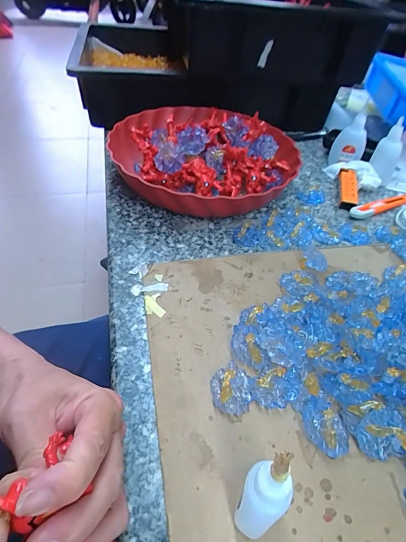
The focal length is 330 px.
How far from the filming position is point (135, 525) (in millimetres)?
195

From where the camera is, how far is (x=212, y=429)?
0.233 metres

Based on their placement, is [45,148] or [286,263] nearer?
[286,263]

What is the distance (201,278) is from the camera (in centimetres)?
32.7

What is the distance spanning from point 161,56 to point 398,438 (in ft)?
2.548

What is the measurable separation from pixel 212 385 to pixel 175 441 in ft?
0.154

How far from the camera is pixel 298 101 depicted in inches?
21.55

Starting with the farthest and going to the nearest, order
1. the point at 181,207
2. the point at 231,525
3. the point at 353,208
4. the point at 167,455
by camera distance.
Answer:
the point at 353,208
the point at 181,207
the point at 167,455
the point at 231,525

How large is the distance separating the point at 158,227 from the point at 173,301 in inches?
4.52

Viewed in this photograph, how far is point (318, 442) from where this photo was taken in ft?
0.724

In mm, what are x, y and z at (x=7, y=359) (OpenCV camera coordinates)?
(-135, 61, 230)

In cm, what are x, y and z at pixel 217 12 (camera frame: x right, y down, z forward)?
(1.7, -29.8, 38.5)

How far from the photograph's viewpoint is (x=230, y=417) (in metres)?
0.238

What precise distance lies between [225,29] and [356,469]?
1.493 ft

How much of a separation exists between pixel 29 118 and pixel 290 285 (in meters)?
2.514

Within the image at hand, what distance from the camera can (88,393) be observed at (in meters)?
0.195

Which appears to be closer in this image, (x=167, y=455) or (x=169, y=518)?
(x=169, y=518)

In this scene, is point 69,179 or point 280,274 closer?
point 280,274

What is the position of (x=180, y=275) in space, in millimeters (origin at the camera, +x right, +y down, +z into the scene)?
(-23, 4, 327)

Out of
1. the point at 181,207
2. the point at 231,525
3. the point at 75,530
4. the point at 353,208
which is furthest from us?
the point at 353,208

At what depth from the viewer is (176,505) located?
20.1cm

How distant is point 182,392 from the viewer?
0.248 m

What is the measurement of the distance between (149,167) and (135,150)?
0.080 meters
